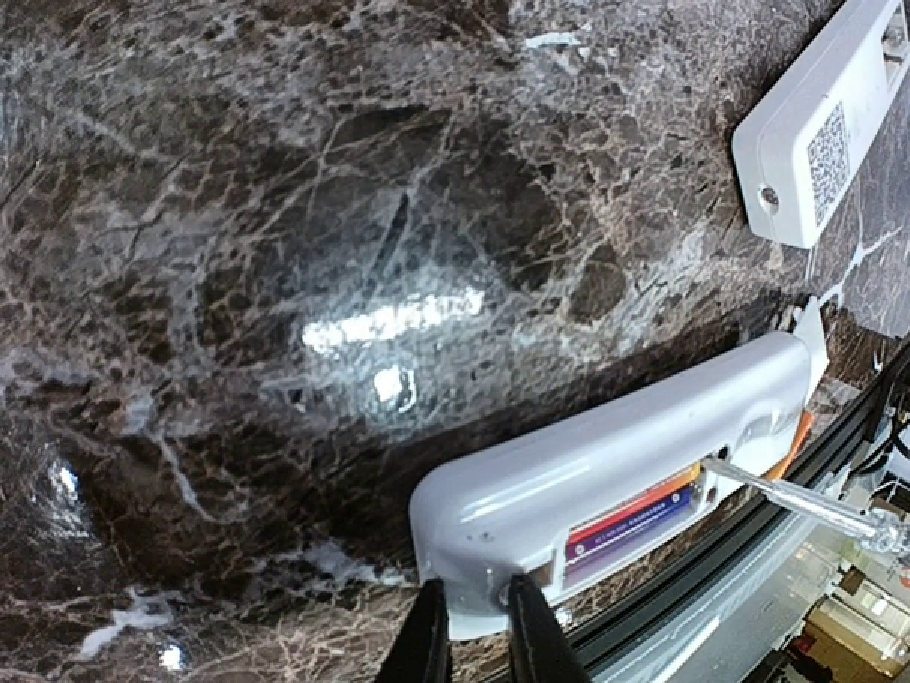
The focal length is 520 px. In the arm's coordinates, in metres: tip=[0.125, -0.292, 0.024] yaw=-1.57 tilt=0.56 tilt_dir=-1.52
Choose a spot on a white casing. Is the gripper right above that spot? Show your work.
White casing: pixel (849, 74)
Spot straight below the gripper: (479, 597)
Gap right in the picture ≈ 0.122 m
Gap up in the picture ≈ 0.108 m
Picture right, in the arm's axes = (cos(yaw), sin(yaw)) = (cos(-1.57), sin(-1.57)) = (0.001, -1.000)
Picture up, in the arm's axes = (-sin(yaw), cos(yaw)) = (1.000, 0.001)
Move = gap right · picture right + gap up · picture up = 0.122 · (0.001, -1.000) + 0.108 · (1.000, 0.001) = (0.108, -0.122) m
Target = tip + move = (0.125, -0.292) + (0.108, -0.122) = (0.233, -0.414) m
Length of the move = √(0.108² + (-0.122)²) = 0.163 m
Lined up (within 0.02 m)? 0.163 ≥ 0.02, so no
